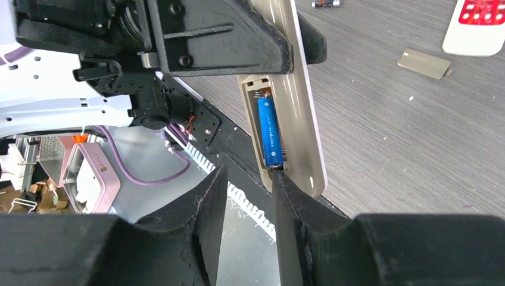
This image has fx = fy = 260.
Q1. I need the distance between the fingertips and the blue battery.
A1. 0.026 metres.

